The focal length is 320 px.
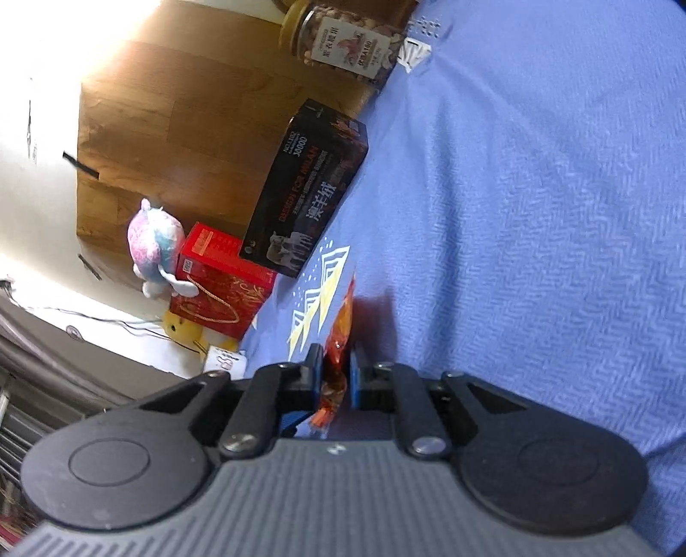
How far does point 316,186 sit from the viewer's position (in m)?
0.337

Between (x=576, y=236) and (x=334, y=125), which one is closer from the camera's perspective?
(x=576, y=236)

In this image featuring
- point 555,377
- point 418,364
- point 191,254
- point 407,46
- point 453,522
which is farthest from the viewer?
point 191,254

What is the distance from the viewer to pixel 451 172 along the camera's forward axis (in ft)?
0.465

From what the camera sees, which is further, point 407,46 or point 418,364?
point 407,46

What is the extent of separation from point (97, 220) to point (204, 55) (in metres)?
0.487

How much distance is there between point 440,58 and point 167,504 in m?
0.259

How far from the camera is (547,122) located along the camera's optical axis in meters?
0.088

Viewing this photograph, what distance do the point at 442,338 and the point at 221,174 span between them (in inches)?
21.86

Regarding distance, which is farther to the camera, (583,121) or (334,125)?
(334,125)

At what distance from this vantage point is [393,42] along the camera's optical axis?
31.2cm

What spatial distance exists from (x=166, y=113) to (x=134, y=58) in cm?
13.0

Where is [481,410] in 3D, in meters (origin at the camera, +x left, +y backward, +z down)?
(-0.034, -0.063, 0.031)

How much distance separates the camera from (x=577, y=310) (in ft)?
0.228

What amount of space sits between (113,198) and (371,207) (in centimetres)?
64.5

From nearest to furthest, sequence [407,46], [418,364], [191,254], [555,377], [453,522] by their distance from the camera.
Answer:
[453,522], [555,377], [418,364], [407,46], [191,254]

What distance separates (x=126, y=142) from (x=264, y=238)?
404mm

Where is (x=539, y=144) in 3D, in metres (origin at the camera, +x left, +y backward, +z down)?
(-0.074, -0.092, -0.047)

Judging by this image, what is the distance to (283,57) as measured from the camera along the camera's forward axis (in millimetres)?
413

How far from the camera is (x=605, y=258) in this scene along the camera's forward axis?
6.2 cm

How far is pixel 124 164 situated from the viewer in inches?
20.97

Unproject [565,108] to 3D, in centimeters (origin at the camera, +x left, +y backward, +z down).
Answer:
(-8.3, -8.0, -6.0)

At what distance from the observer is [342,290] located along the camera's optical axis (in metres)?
0.243
